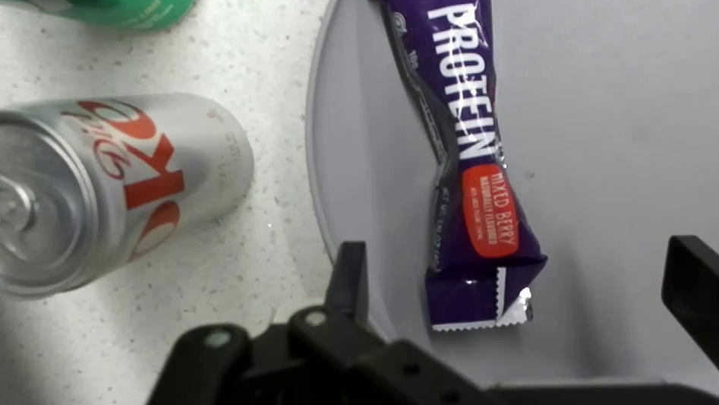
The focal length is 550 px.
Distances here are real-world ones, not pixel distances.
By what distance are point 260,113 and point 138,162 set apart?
0.084m

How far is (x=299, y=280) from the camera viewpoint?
10.33 inches

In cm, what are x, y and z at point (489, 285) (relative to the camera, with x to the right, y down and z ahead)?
(5.1, 3.2, 21.2)

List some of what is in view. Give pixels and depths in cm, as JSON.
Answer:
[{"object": "purple protein bar", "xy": [464, 97], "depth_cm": 19.6}, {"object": "grey plate", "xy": [681, 121], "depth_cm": 20.6}, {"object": "silver Coke can", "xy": [171, 158], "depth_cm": 19.0}]

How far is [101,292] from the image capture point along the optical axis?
0.945 ft

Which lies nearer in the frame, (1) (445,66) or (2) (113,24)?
(1) (445,66)

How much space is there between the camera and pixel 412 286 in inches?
9.57

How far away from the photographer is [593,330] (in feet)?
0.759

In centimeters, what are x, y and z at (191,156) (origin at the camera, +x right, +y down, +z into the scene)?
(-5.9, -1.6, 20.2)

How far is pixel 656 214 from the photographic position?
21.5 centimetres

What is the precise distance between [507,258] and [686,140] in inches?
3.38

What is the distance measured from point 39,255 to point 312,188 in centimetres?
10.0

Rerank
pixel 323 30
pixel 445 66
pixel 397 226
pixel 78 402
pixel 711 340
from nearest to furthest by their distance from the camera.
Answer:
pixel 711 340 → pixel 445 66 → pixel 323 30 → pixel 397 226 → pixel 78 402

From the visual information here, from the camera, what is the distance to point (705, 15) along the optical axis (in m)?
0.198

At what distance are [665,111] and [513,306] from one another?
0.097 metres

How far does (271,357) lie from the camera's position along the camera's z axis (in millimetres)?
111

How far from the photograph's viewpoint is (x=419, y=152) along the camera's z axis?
0.233 metres

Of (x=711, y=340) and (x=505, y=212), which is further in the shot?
(x=505, y=212)
